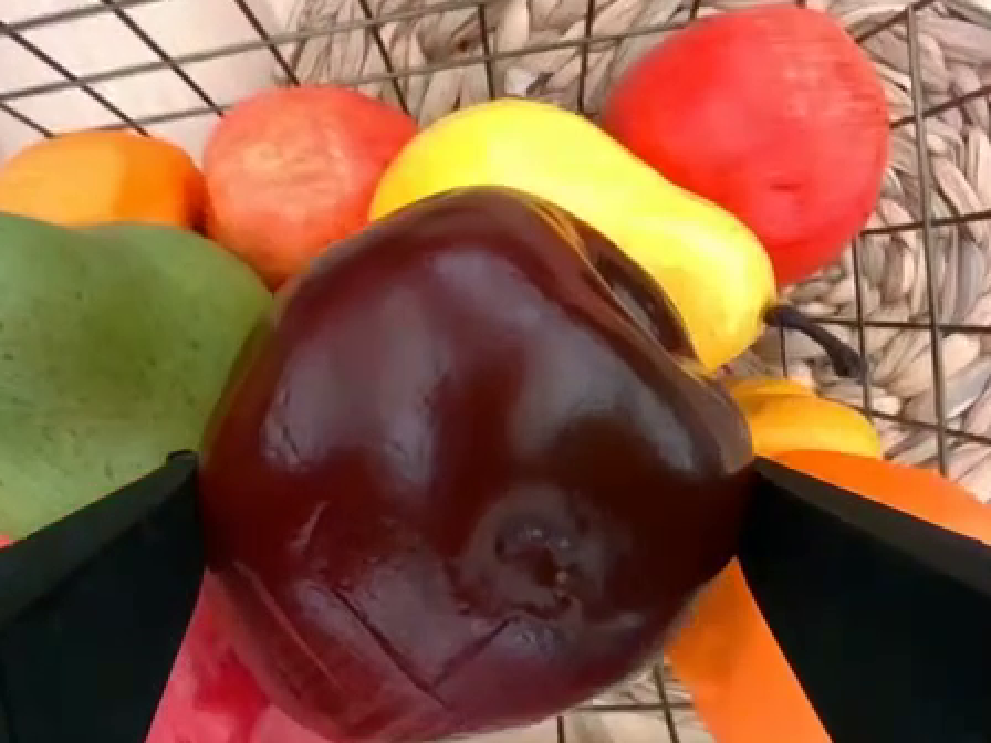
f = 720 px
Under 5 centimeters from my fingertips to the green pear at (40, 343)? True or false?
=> False.
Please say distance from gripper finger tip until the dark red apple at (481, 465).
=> 3.0 centimeters.
